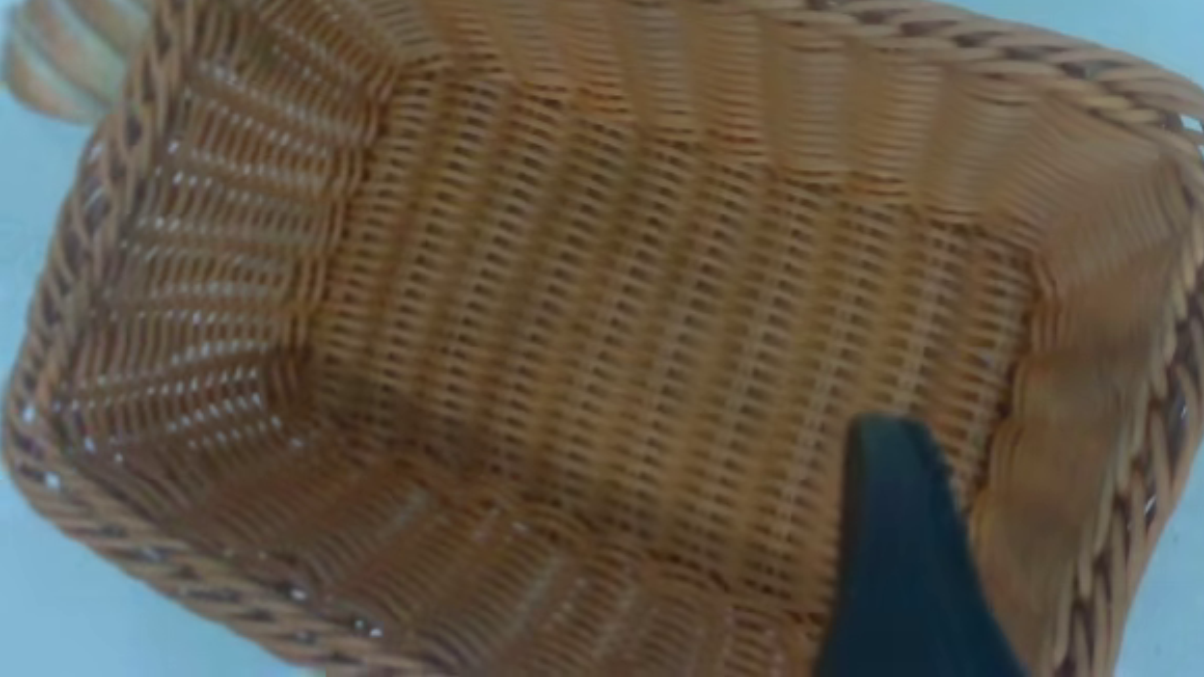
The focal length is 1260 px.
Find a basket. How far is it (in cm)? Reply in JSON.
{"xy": [503, 241], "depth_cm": 40.6}
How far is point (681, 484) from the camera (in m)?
0.38
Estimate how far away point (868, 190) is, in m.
0.38
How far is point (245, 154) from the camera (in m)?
0.39
